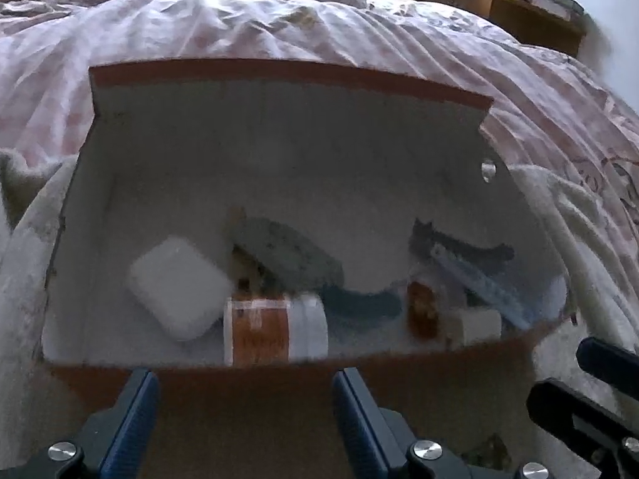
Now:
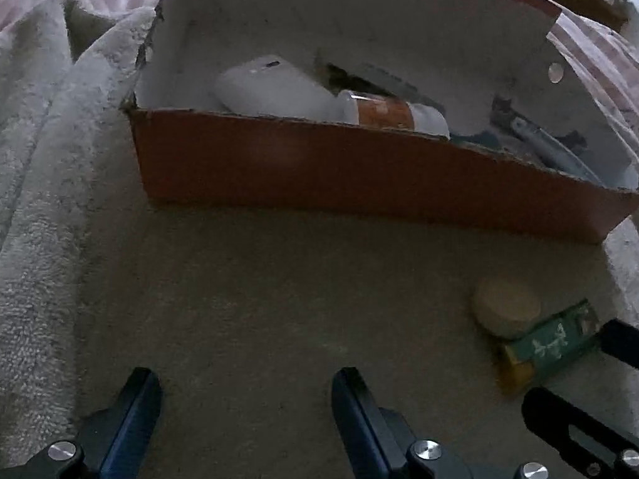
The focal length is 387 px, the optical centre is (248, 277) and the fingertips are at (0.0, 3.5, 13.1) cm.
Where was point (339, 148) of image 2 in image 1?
[222, 377]
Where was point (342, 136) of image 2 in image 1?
[218, 374]
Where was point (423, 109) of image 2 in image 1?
[304, 304]
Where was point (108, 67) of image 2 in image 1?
[39, 245]
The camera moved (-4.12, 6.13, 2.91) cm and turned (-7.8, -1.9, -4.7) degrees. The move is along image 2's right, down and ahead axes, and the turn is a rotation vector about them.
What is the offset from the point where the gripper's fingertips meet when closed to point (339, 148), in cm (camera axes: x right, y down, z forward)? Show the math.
In image 1: (222, 377)
Lens distortion: small
Without the rotation = (222, 377) rotated by (7.8, 1.9, 4.7) degrees = (230, 320)
Disparity in y = 320 - 148 = 172 px
Pixels from centre = 320 - 277 = 43 px
Depth = (focal length × move down - pixels from centre × move ahead) / disparity = (387 × 6.13 - 43 × 2.91) / 172 = (2372.31 - 125.13) / 172 = 2247.18 / 172 = 13.1 cm
Right of the camera ≈ 3.3 cm
Down from the camera ≈ -4.6 cm
From the fingertips = (right, down, depth) - fingertips = (3.3, -4.6, 13.1) - (0.0, 3.5, 13.1) = (3.3, -8.1, 0.0) cm
Between the fingers? no
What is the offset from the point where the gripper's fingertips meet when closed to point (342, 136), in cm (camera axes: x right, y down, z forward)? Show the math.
In image 1: (218, 374)
Lens distortion: small
Without the rotation = (218, 374) rotated by (7.8, 1.9, 4.7) degrees = (226, 317)
Disparity in y = 317 - 136 = 181 px
Pixels from centre = 317 - 277 = 40 px
Depth = (focal length × move down - pixels from centre × move ahead) / disparity = (387 × 6.13 - 40 × 2.91) / 181 = (2372.31 - 116.4) / 181 = 2255.91 / 181 = 12.5 cm
Right of the camera ≈ 3.2 cm
Down from the camera ≈ -4.8 cm
From the fingertips = (right, down, depth) - fingertips = (3.2, -4.8, 12.5) - (0.0, 3.5, 13.1) = (3.2, -8.3, -0.6) cm
Between the fingers? no
